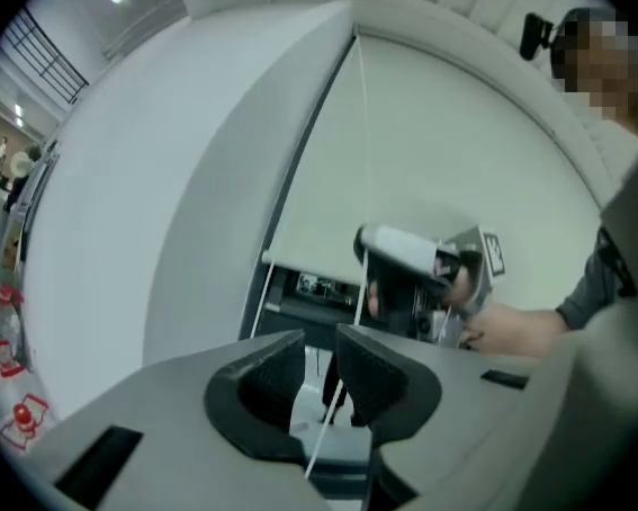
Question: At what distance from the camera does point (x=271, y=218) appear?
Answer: 362 millimeters.

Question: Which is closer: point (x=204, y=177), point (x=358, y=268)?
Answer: Point (x=204, y=177).

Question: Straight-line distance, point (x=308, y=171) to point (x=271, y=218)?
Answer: 137 millimeters.

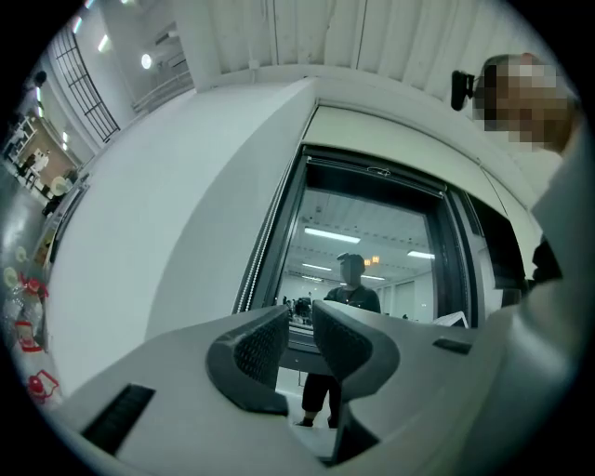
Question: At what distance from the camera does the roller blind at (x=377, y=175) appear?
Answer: 577 millimeters.

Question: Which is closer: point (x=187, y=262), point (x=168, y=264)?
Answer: Point (x=168, y=264).

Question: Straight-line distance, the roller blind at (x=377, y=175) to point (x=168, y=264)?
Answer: 776 millimeters.

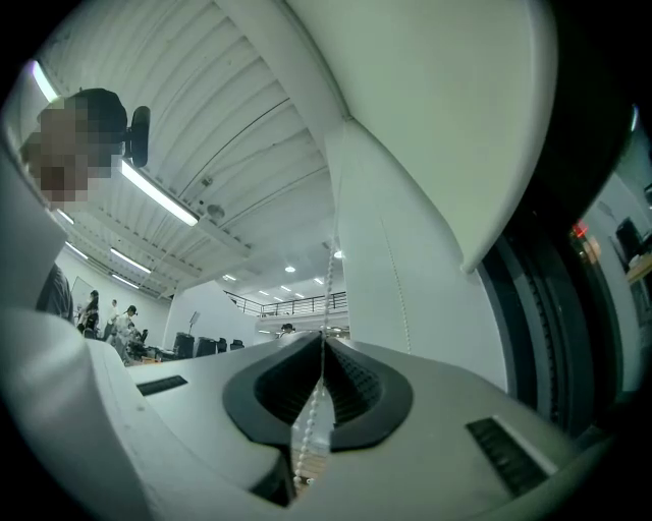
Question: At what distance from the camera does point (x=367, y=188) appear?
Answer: 387 millimeters.

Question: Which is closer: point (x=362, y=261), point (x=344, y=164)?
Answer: Point (x=362, y=261).

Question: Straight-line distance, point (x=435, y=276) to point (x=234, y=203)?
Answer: 1892 millimeters.

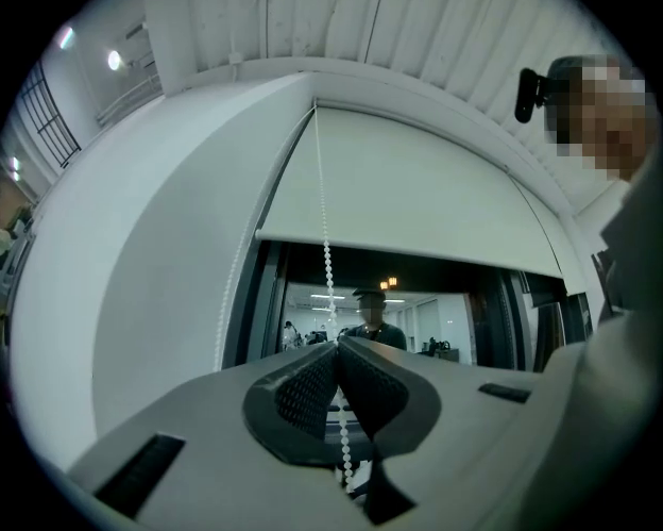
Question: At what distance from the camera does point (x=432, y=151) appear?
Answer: 608 millimeters.

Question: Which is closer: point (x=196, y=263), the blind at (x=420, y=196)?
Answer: Point (x=196, y=263).

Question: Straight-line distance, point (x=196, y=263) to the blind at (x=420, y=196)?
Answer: 566 millimeters.

